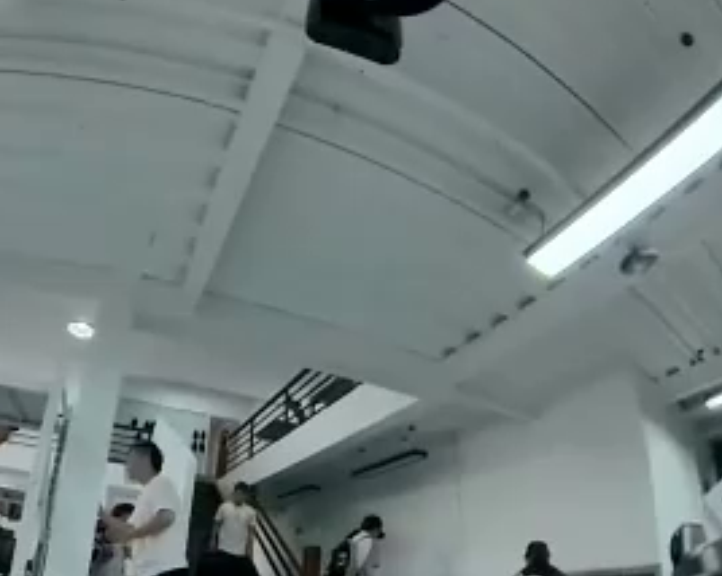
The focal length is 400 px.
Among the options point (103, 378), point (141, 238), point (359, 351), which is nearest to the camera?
point (103, 378)

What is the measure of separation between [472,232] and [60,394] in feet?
7.124

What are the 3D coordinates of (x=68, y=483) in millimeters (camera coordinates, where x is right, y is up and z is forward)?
(-1335, -863, 1405)

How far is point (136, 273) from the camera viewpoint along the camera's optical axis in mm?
2309

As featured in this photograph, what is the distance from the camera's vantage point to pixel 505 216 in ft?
7.602

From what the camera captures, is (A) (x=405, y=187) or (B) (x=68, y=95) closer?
(B) (x=68, y=95)

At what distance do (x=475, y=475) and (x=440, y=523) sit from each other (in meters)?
0.635

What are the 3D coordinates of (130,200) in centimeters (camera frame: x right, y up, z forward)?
(-110.5, 51.6, 192.6)

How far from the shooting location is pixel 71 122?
1.543m

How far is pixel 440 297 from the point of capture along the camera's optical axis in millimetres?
2793

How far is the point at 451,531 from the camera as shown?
3.863 meters

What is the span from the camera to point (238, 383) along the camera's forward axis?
19.637 feet

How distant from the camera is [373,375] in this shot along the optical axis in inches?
117.17

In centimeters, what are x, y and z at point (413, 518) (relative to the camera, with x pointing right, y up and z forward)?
(74.5, -247.0, 427.1)

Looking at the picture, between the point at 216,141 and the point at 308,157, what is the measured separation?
40.4cm

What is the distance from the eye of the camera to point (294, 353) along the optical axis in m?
2.669

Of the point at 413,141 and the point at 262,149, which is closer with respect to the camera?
the point at 262,149

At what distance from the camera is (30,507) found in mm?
947

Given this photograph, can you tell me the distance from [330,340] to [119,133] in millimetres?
1818

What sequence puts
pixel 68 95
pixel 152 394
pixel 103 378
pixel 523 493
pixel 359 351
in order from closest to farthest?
pixel 68 95 → pixel 103 378 → pixel 359 351 → pixel 523 493 → pixel 152 394

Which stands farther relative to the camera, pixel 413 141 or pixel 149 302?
pixel 149 302

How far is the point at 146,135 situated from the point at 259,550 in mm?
5174

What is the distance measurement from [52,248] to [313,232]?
1519 millimetres
